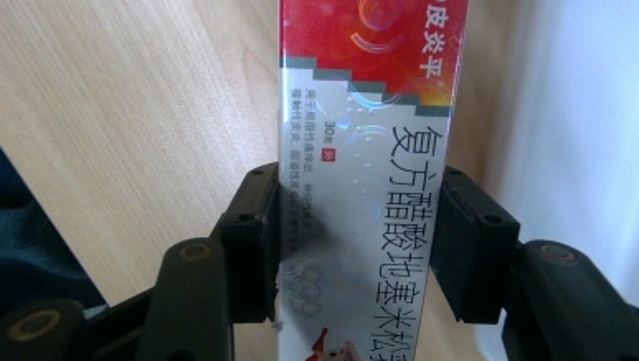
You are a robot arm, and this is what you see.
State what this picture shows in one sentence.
A black two-fingered gripper holds a red and white box with Chinese writing on it above a light wood-grain surface.
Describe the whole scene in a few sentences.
Two black gripper fingers hold a long box with a red end, a white body and Chinese printing along its side. Behind it is a light wood-grain surface, with a pale white area on the right. Something dark is visible at the left edge.
how far apart the point at (595, 103) and the surface at (563, 183)
I need it in centimeters. Round it.
4
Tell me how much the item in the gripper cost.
The photo doesn't show its price, so I can't tell.
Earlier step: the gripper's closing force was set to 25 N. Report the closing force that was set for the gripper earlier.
25 N
